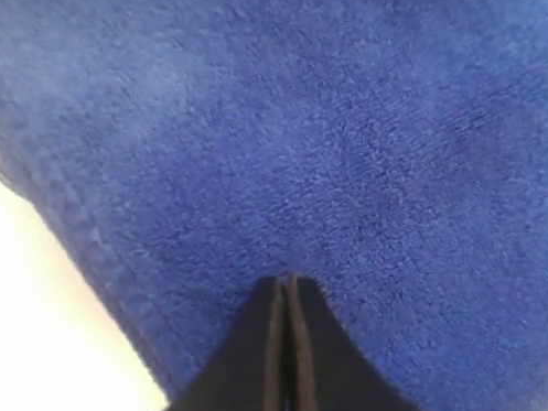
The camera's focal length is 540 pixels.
Let me know the depth of the spot at [417, 219].
130 mm
Tell me how far into the scene the spot at [502, 119] sits, measured from the camera.
139 mm
For this image, is the spot at [122, 190] less than 60 mm away from the camera? True or false?
false
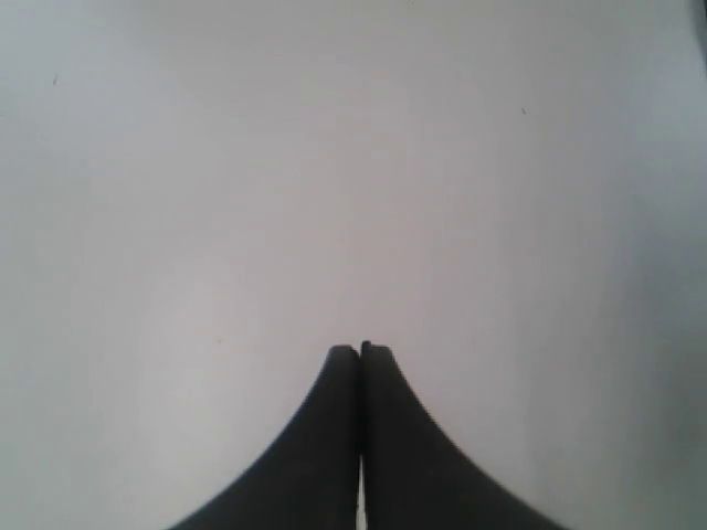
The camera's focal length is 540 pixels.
Let me know the depth of the spot at [563, 490].
343 mm
Tell me how far into the scene the spot at [683, 306] sits, measured from the camera.
375 mm
For this image, is the spot at [486, 255] less than 800 mm away from the camera? True or false?
true
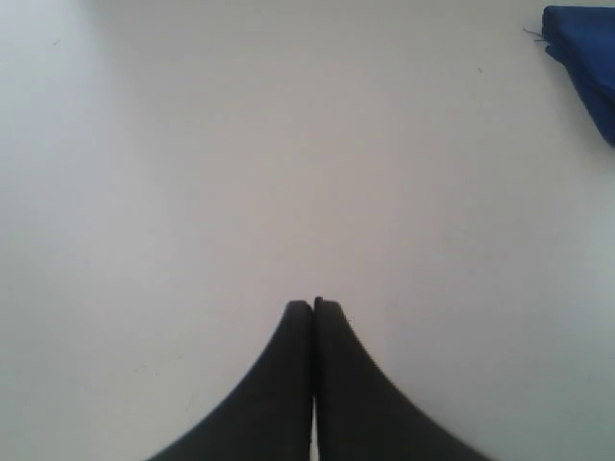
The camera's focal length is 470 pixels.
Let me know the depth of the spot at [406, 439].
63 mm
Tell me how far into the scene the spot at [151, 88] sits, measured from the camera.
367 mm
For this image, is the spot at [483, 306] less than 120 mm away from the camera? True or false?
false
